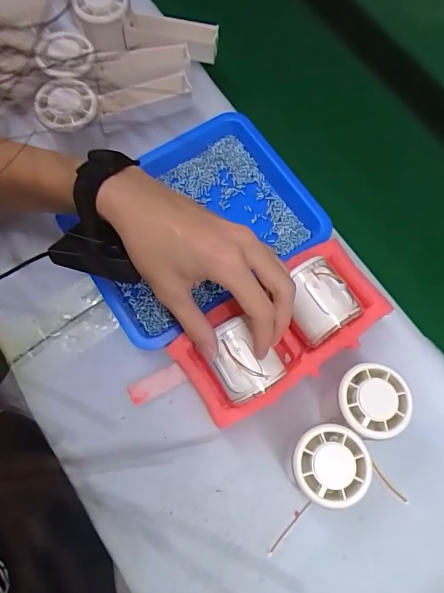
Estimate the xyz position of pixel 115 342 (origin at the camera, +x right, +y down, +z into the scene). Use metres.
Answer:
(-0.098, 0.042, 0.382)

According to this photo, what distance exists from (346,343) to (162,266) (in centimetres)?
17.1

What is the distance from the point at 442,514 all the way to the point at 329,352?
0.163m

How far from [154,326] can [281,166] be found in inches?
8.05

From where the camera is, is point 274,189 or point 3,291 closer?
point 3,291

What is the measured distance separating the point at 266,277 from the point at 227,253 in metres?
0.037

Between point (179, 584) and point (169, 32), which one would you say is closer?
point (179, 584)

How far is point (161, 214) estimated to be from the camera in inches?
11.19

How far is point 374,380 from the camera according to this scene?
0.327m

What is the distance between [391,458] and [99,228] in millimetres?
312

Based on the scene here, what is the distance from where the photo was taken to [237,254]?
0.272 m

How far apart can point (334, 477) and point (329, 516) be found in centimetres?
6.8

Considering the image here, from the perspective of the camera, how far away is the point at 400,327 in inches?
15.74

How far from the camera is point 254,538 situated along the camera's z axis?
34.1cm

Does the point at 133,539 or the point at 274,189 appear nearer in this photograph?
the point at 133,539

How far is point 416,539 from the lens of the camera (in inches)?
13.48

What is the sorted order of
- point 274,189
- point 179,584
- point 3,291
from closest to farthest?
point 179,584
point 3,291
point 274,189

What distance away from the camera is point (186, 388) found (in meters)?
0.378

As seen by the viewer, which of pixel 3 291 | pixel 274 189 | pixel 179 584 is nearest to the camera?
pixel 179 584

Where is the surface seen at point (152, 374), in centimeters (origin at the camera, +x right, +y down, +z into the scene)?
(-6.3, 7.0, 37.4)

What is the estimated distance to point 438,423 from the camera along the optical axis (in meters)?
0.374

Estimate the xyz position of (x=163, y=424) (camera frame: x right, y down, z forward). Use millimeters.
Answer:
(-51, 112, 366)

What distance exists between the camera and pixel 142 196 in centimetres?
29.0
